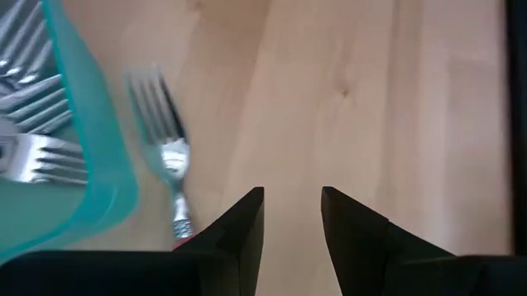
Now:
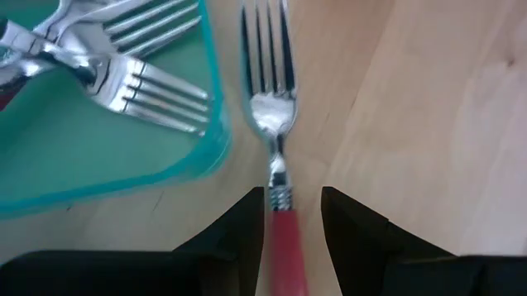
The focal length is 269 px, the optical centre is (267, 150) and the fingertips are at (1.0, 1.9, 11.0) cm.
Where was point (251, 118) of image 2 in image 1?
[154, 166]
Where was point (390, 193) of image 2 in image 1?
[272, 206]
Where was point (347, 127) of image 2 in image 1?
[232, 160]
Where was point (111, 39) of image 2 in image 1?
[14, 122]
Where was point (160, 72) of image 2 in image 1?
[64, 142]
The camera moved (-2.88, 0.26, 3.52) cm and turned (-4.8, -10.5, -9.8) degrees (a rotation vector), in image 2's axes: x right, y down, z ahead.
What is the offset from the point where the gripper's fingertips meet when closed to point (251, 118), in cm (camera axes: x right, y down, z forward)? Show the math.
In image 1: (154, 166)
Lens distortion: small
With the camera's turn undone = (154, 166) rotated by (4.8, 10.5, 9.8) degrees = (209, 129)
Disparity in x = 209 - 251 = -42 px
Pixels from centre = 209 - 267 = -58 px
Depth = (focal length * move right - pixels from centre * move ahead) / disparity = (269 * (-2.88) - (-58) * 3.52) / (-42) = (-774.72 - (-204.16)) / (-42) = -570.56 / (-42) = 13.6 cm
Right of the camera = (x - centre x) * depth / focal length = (251 - 267) * 13.6 / 269 = -0.8 cm
Down from the camera = (y - centre y) * depth / focal length = (118 - 150) * 13.6 / 269 = -1.6 cm
From the fingertips = (right, down, depth) - fingertips = (-0.8, -1.6, 13.6) - (1.0, 1.9, 11.0) = (-1.8, -3.5, 2.6) cm
Between the fingers? no
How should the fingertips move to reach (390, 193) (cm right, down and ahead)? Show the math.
In image 1: (272, 206)
Lens distortion: small
With the camera's turn undone = (272, 206) rotated by (4.8, 10.5, 9.8) degrees = (314, 188)
Disparity in x = 314 - 390 = -76 px
Pixels from centre = 314 - 267 = 47 px
Depth = (focal length * move right - pixels from centre * move ahead) / disparity = (269 * (-2.88) - 47 * 3.52) / (-76) = (-774.72 - 165.44) / (-76) = -940.16 / (-76) = 12.4 cm
Right of the camera = (x - centre x) * depth / focal length = (390 - 267) * 12.4 / 269 = 5.7 cm
Down from the camera = (y - centre y) * depth / focal length = (193 - 150) * 12.4 / 269 = 2.0 cm
From the fingertips = (right, down, depth) - fingertips = (5.7, 2.0, 12.4) - (1.0, 1.9, 11.0) = (4.7, 0.1, 1.4) cm
Between the fingers? maybe
